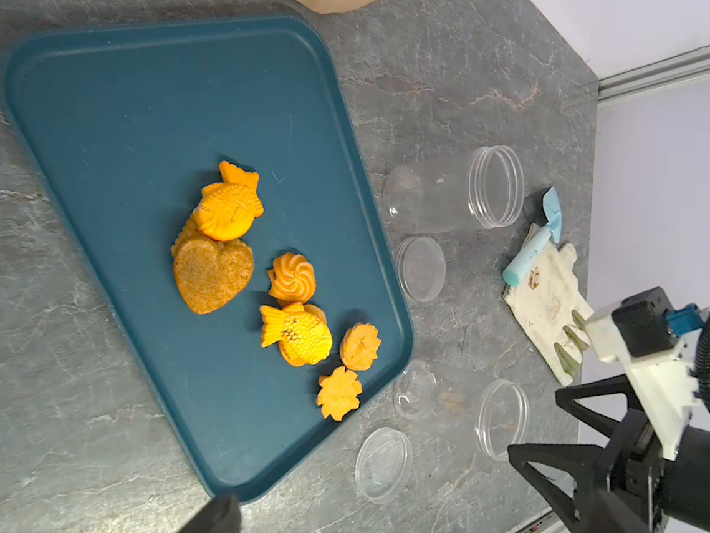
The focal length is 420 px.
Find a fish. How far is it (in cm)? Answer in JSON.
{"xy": [295, 329], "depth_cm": 31.7}
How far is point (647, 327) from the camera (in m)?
0.238
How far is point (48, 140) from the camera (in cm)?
23.3
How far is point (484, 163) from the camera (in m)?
0.333
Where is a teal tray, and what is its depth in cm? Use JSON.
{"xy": [133, 105], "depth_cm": 26.1}
